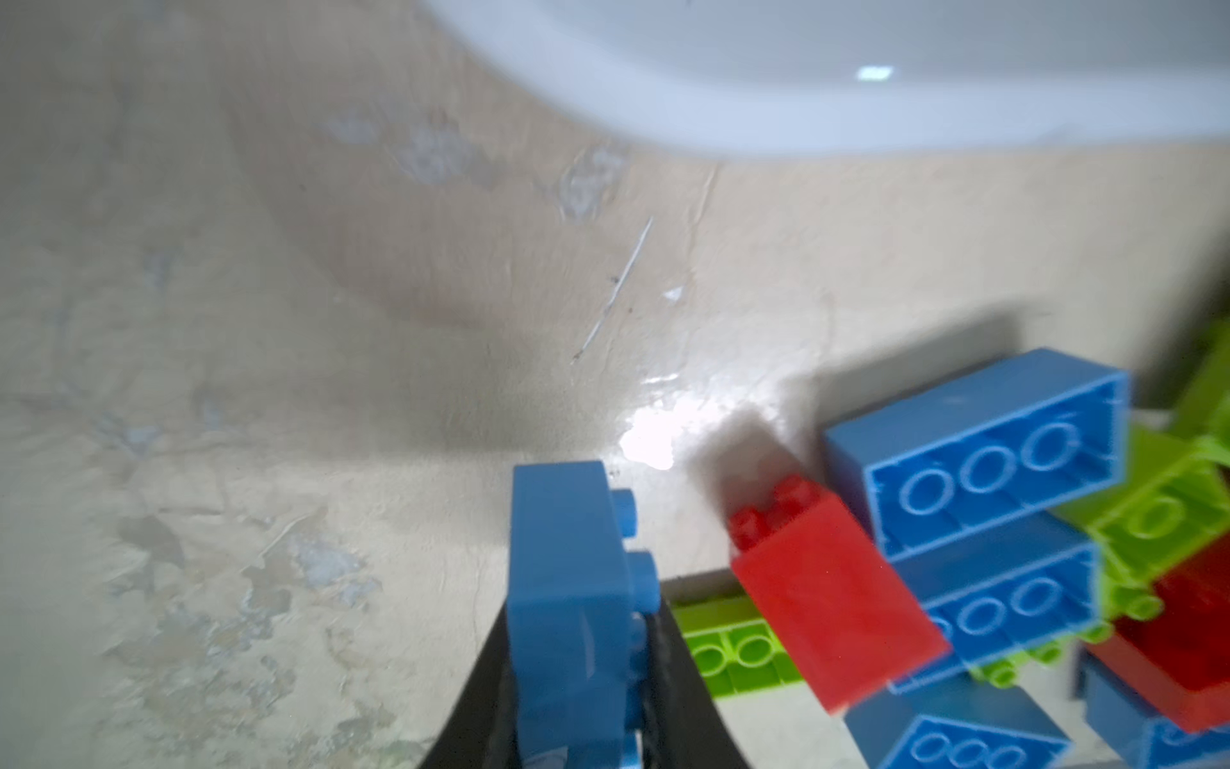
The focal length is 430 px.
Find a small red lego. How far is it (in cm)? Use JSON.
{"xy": [856, 631], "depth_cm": 10.3}
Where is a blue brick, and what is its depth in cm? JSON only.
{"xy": [583, 588], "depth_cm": 6.4}
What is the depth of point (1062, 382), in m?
0.107
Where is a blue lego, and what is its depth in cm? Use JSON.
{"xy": [1006, 441], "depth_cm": 11.5}
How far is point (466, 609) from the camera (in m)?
0.146
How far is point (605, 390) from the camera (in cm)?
12.2
